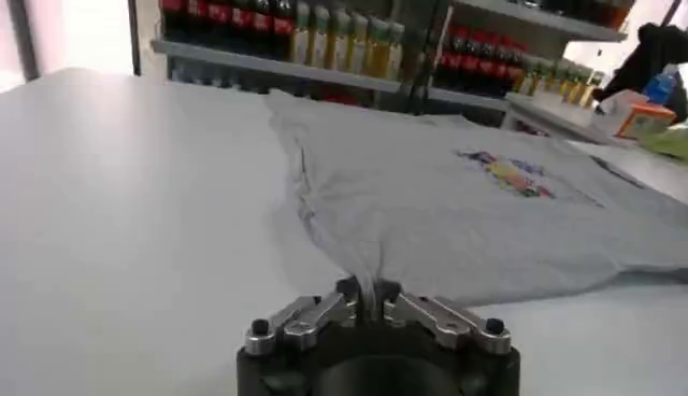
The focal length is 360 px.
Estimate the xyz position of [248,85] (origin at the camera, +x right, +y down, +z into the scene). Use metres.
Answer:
(-0.355, -0.431, 1.306)

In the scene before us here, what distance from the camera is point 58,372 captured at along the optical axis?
139 millimetres

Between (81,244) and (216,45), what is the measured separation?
3.812 feet

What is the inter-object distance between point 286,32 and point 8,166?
1.109 meters

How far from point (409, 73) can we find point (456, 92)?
195 millimetres

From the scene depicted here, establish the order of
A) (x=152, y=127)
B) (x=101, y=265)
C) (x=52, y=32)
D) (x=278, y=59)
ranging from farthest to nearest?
(x=52, y=32)
(x=278, y=59)
(x=152, y=127)
(x=101, y=265)

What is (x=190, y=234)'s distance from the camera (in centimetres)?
22.6

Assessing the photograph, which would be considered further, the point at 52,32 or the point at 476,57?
the point at 52,32

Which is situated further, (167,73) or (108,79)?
(167,73)

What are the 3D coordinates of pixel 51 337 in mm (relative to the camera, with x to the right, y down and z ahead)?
(-126, 57, 150)

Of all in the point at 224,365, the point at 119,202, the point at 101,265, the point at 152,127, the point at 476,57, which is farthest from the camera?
the point at 476,57

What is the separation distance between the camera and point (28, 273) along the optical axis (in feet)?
0.572

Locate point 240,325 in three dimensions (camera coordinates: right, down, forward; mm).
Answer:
(-52, 61, 177)

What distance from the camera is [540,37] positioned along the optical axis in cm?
147.2

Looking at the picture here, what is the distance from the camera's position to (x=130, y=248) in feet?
0.667

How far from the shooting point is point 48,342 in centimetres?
14.8

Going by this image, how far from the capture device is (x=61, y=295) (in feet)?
0.552

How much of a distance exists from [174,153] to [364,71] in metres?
1.138

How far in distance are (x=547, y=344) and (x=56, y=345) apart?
0.257m

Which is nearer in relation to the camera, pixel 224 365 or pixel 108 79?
pixel 224 365

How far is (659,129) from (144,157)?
4.019ft

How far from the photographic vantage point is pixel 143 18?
110.8 centimetres

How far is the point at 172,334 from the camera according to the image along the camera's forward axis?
164 millimetres
